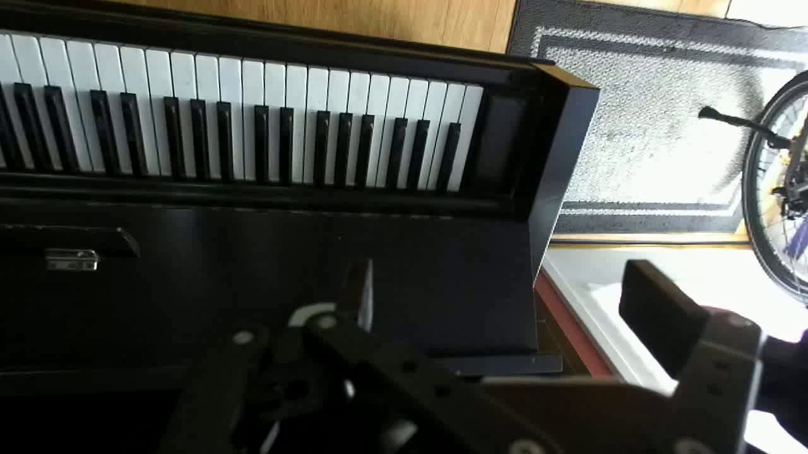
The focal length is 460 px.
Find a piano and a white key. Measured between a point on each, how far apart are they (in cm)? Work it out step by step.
Piano: pixel (240, 153), depth ~ 55.4 cm
White key: pixel (472, 98), depth ~ 56.8 cm
Difference in the image plane ~ 28.8 cm
Depth difference = 56.8 - 55.4 = 1.4 cm
Straight-line distance = sqrt(difference in the image plane**2 + depth difference**2) = sqrt(28.8**2 + 1.4**2) = 28.8 cm
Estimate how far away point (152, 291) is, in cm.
47.1
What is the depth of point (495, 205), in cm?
63.4
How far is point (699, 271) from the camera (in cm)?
161.2
